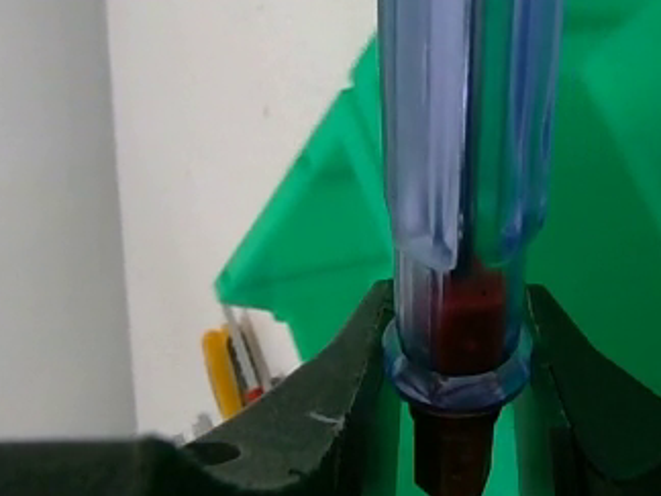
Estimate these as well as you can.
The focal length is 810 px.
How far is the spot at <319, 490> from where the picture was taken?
0.069m.

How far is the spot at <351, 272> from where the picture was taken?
0.344m.

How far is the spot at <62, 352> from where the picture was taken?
0.895m.

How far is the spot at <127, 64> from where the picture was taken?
0.655m.

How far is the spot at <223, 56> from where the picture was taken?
0.485m.

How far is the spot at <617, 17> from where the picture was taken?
0.207m.

